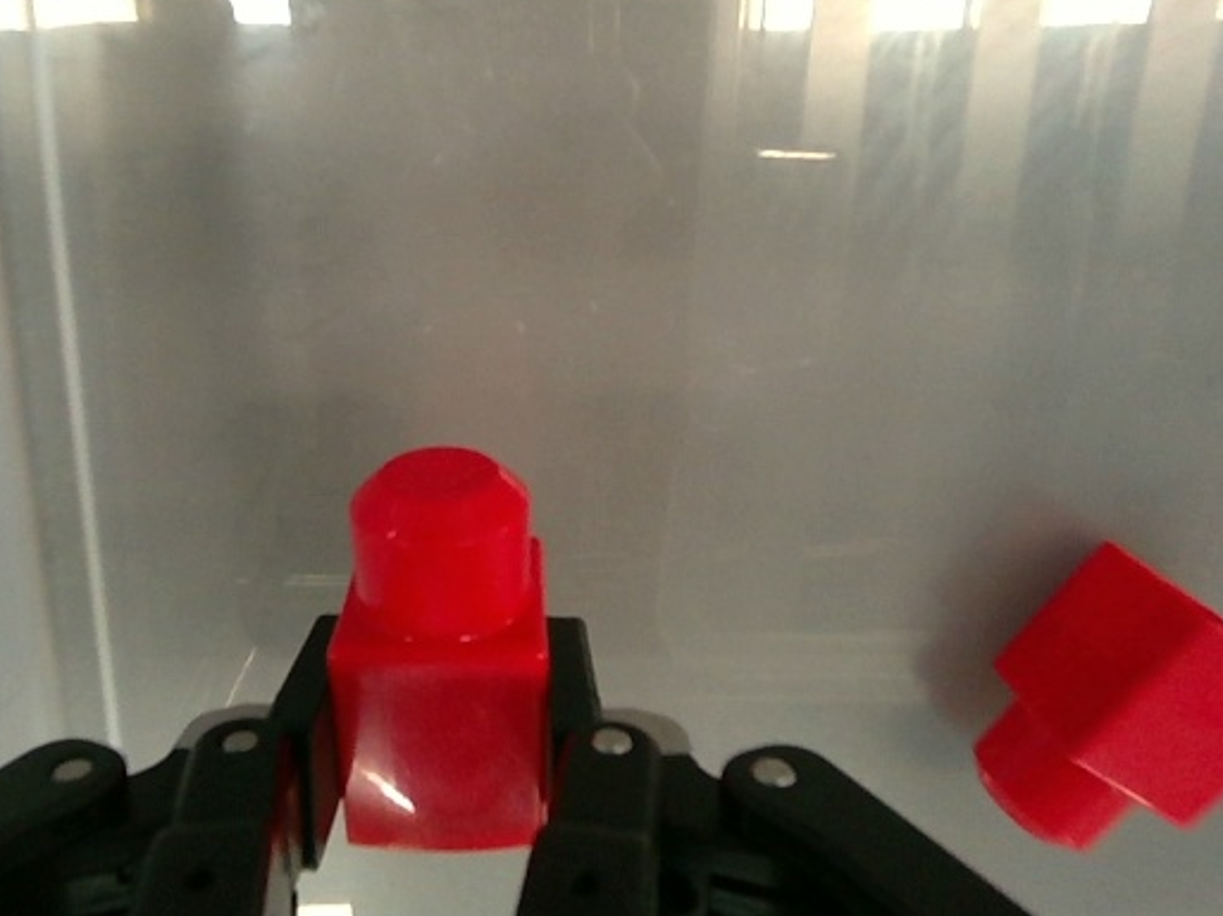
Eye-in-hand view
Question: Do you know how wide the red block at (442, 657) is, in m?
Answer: The red block at (442, 657): about 0.031m.

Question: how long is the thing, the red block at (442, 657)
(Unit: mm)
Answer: Estimated 60mm.

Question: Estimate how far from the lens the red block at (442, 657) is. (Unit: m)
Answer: Somewhere near 0.131m.

